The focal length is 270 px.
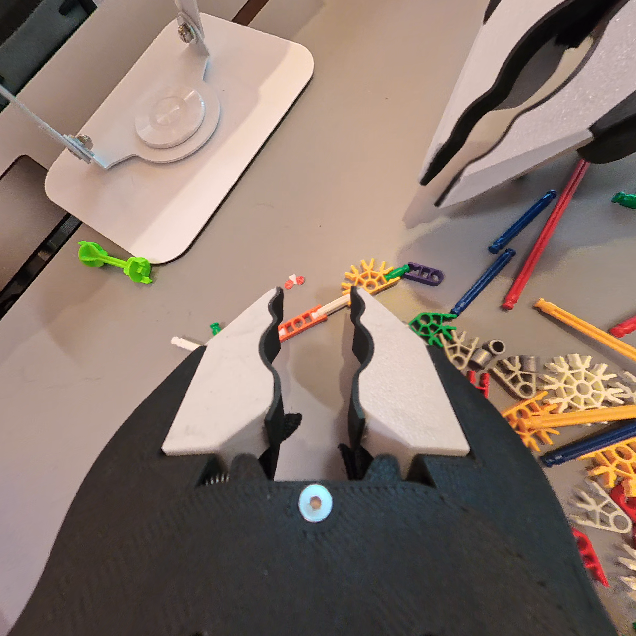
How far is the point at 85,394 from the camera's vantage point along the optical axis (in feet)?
0.635

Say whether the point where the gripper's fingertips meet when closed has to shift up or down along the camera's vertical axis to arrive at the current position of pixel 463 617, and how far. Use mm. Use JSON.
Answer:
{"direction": "down", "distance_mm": 57}

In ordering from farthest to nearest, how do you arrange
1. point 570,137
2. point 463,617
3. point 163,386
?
point 570,137 → point 163,386 → point 463,617

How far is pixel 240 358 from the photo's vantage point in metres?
0.088

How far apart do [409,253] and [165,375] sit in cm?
18.9

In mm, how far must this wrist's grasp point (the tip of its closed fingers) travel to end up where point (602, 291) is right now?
170

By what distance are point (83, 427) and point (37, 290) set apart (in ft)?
0.400

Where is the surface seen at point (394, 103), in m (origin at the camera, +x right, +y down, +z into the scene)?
(0.060, -0.167, 0.208)

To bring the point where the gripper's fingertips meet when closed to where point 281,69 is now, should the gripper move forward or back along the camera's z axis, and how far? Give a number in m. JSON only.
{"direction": "forward", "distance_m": 0.076}

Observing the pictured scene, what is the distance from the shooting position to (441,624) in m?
0.037

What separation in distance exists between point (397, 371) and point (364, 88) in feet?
0.794

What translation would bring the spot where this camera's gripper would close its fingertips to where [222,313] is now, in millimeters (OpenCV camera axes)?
(-69, 12, 40)

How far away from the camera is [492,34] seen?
0.112 m

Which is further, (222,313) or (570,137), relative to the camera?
(222,313)

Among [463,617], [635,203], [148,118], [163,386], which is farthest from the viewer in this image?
[148,118]

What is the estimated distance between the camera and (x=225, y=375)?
8.1cm

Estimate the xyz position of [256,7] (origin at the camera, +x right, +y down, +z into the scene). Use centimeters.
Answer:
(-5.8, -29.4, 25.3)

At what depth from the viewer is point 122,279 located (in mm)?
210

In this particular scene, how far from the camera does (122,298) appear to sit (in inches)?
8.11

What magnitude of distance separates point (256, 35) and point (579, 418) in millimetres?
373

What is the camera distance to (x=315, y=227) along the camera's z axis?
0.196 m

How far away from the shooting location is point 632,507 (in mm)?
132

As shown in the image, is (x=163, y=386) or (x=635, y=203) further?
(x=635, y=203)

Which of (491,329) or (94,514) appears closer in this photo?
(94,514)

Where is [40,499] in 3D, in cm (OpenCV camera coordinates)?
(-18.9, 12.3, 18.1)

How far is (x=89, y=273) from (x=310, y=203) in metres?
0.186

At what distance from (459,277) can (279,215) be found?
13.5 cm
